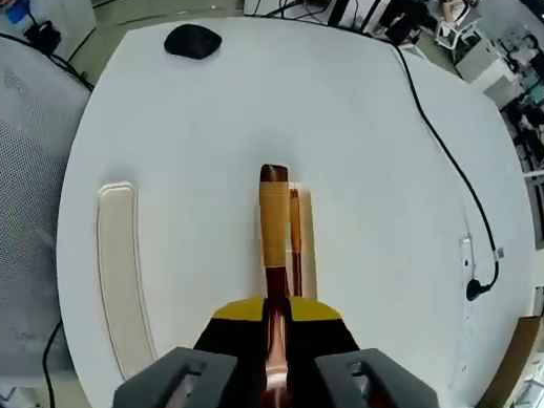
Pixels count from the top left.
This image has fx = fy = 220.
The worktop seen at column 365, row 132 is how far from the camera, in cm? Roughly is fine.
27 cm
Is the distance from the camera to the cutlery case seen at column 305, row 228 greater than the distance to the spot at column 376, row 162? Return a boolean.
False
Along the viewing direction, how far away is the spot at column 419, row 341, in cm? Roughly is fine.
21 cm
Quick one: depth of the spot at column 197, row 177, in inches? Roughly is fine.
9 in
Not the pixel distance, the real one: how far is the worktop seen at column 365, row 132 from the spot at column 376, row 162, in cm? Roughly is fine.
4 cm
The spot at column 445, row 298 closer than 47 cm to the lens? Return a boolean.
True
